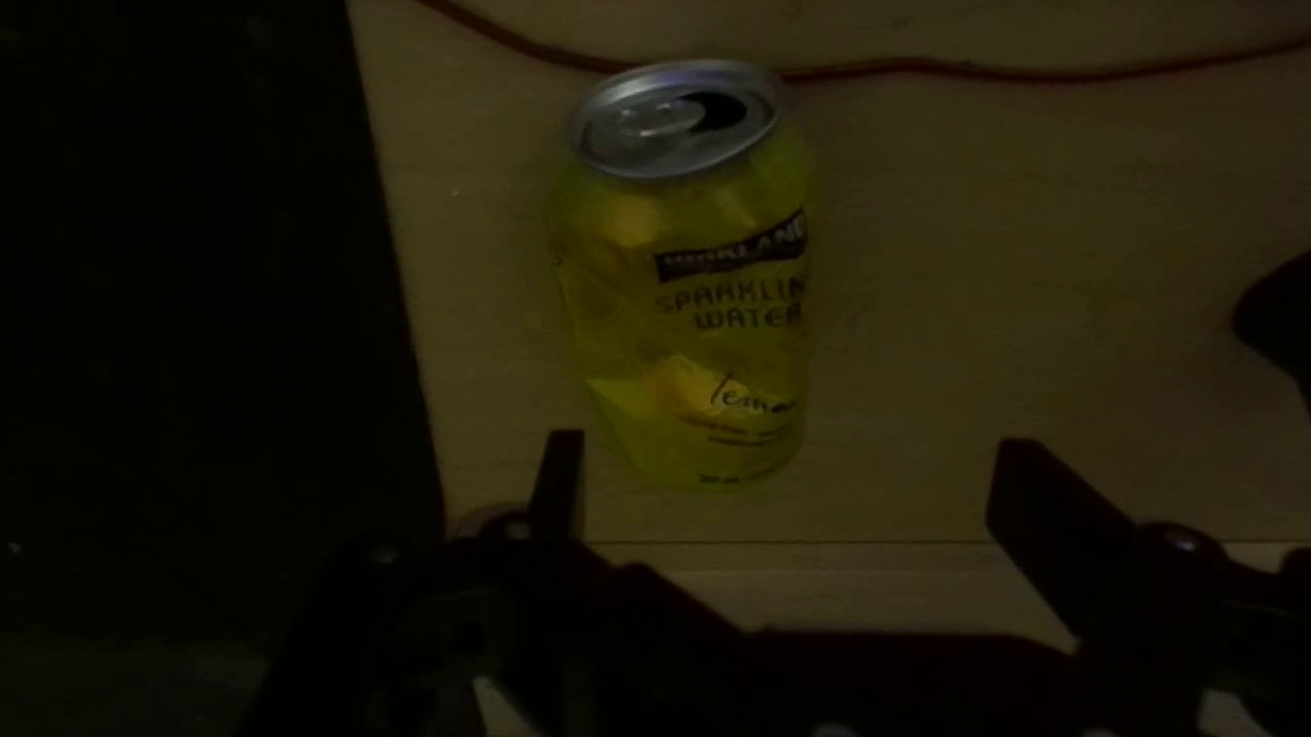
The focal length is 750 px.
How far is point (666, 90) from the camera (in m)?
0.187
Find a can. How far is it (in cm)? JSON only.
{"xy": [684, 187], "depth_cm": 17.2}
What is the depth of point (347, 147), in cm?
21.1
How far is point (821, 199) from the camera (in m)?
0.233
